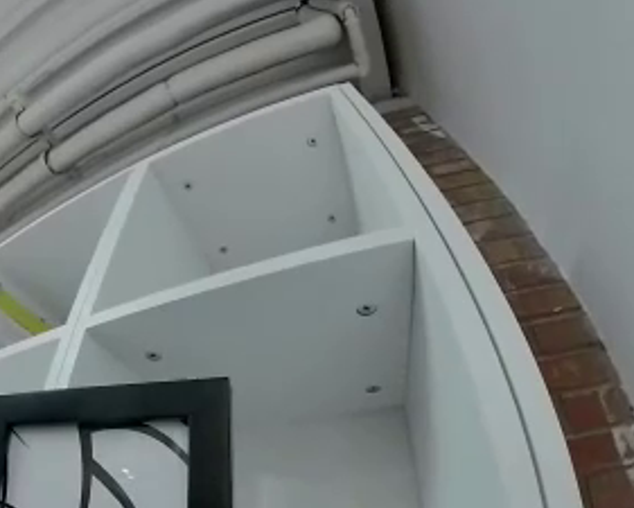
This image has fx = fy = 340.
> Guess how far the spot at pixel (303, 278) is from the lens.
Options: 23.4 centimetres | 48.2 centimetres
23.4 centimetres
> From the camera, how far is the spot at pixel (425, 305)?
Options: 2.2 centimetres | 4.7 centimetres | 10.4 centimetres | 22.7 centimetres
22.7 centimetres
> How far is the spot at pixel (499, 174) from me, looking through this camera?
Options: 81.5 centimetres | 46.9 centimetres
81.5 centimetres
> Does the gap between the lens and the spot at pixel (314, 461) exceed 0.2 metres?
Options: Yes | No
Yes
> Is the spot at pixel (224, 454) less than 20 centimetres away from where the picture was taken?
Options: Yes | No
Yes
